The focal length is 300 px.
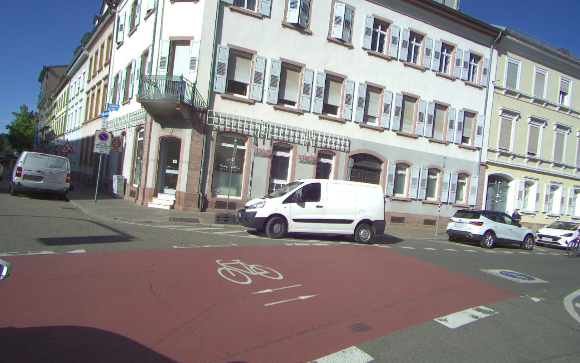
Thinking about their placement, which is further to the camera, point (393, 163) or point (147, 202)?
point (393, 163)

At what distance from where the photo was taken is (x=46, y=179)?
12.5 metres

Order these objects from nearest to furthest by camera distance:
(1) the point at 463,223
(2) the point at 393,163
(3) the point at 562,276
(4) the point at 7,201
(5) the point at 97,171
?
(3) the point at 562,276, (4) the point at 7,201, (1) the point at 463,223, (2) the point at 393,163, (5) the point at 97,171

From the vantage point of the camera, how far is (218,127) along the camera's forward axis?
13136 millimetres

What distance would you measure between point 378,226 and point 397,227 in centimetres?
690

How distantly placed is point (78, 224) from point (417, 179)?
1579cm

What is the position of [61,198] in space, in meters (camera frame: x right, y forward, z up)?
(-10.02, 13.00, -0.38)

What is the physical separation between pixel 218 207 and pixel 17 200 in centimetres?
755

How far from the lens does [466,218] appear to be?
12709 mm

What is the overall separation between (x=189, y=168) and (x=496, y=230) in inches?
517

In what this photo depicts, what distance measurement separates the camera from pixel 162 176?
1345cm

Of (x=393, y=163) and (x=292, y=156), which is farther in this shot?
(x=393, y=163)

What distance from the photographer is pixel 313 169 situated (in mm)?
14821

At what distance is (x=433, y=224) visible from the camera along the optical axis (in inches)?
699

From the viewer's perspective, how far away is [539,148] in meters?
20.7

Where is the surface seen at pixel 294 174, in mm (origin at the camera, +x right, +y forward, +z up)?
(129, 14467, 688)

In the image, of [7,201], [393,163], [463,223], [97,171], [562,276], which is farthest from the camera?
[97,171]

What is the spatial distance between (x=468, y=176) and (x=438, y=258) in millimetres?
12245

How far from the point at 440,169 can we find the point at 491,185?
4.73 metres

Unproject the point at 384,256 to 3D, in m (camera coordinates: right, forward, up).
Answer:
(2.44, 7.82, -1.70)

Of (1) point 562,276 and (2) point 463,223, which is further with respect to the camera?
(2) point 463,223

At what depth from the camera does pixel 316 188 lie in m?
10.9

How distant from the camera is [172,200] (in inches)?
514
